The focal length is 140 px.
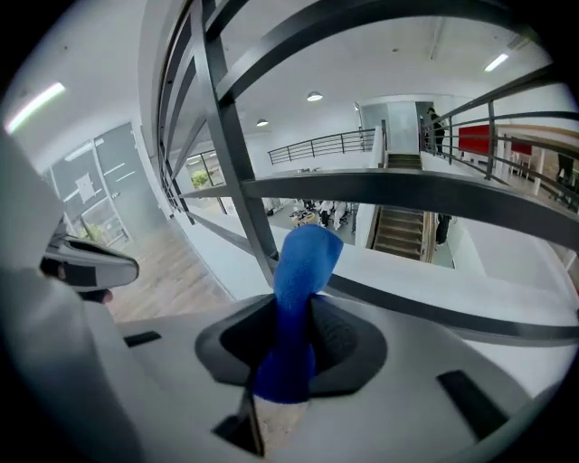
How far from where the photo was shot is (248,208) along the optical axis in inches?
10.33

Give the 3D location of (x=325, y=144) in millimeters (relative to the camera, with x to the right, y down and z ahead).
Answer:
(1548, -3799, 5643)

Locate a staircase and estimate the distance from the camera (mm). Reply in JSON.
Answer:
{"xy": [403, 234], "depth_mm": 3004}

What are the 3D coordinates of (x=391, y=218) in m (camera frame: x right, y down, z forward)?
(2.807, -0.227, 3.343)

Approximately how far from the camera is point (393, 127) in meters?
4.550

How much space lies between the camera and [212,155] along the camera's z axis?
5.767 m

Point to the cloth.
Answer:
[301, 287]

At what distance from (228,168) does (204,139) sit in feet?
22.460

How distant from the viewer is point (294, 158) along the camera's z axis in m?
6.935

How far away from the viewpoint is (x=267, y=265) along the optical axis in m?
0.333

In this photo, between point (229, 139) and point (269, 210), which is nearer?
point (229, 139)

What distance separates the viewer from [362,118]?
16.545 feet

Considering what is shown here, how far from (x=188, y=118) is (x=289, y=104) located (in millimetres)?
4327

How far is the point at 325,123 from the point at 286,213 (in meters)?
5.119

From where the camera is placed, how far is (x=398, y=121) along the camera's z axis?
4.273 meters

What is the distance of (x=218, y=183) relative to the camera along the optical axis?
20.733 ft

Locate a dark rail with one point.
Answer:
(425, 195)

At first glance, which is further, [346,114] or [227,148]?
[346,114]

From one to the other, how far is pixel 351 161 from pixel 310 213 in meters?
2.901

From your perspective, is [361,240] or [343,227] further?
[343,227]
